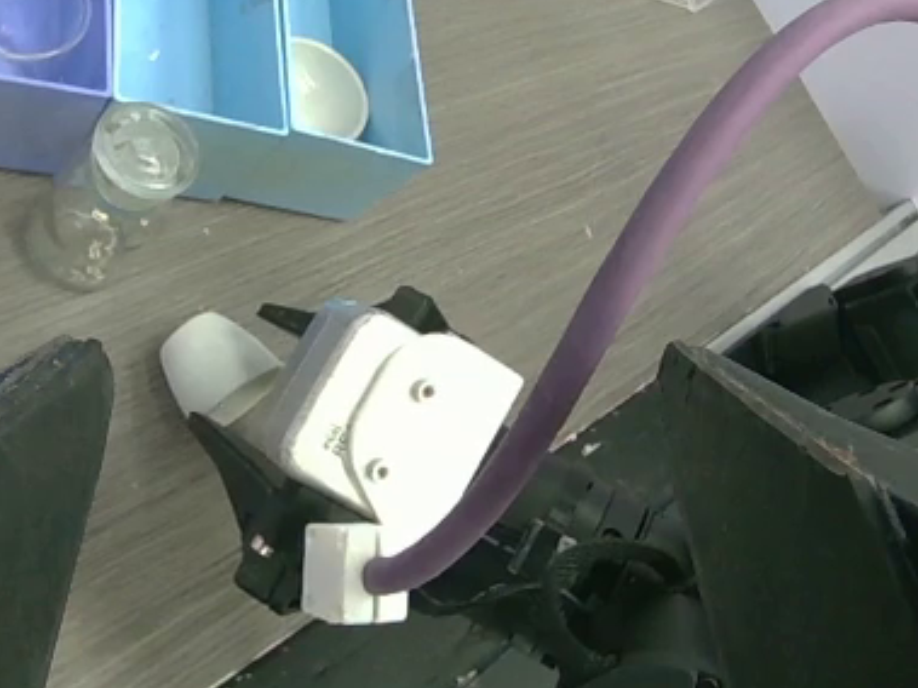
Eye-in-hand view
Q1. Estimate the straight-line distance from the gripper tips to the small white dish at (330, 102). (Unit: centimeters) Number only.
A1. 33.9

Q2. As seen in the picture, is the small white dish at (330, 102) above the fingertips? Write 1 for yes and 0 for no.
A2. 1

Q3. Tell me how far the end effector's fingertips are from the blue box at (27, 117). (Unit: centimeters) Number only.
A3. 26.0

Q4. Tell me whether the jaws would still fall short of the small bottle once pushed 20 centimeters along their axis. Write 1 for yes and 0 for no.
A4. 0

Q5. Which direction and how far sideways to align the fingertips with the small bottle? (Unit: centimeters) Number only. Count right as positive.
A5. -8.9

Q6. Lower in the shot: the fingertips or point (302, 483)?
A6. point (302, 483)

